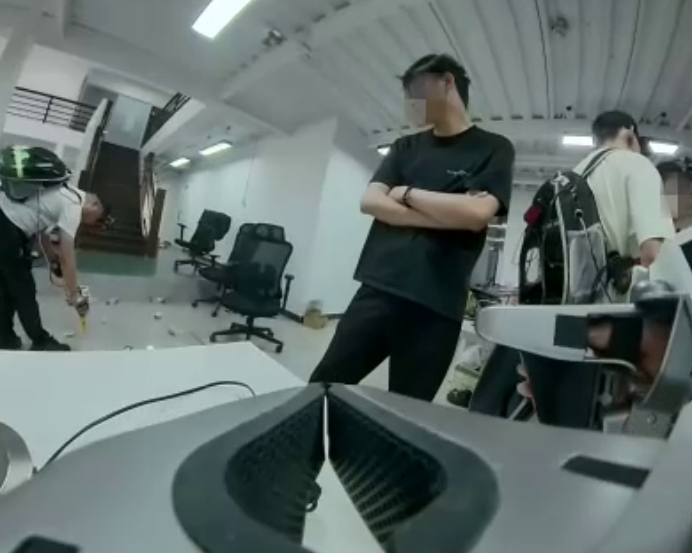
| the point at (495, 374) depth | 32.6 inches. |
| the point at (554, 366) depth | 5.9 inches. |
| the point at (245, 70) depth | 86.3 inches. |
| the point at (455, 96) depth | 29.4 inches. |
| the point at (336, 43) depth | 71.8 inches. |
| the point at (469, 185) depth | 27.5 inches. |
